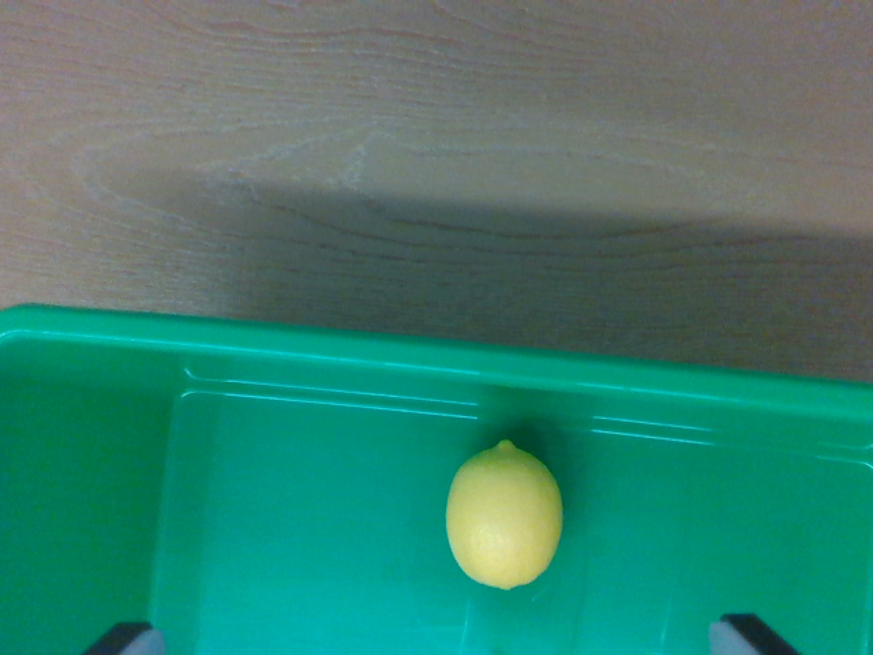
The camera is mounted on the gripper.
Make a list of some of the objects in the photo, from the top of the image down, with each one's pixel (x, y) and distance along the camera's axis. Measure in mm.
1. green plastic bin: [225, 487]; 418 mm
2. yellow lemon: [504, 509]; 357 mm

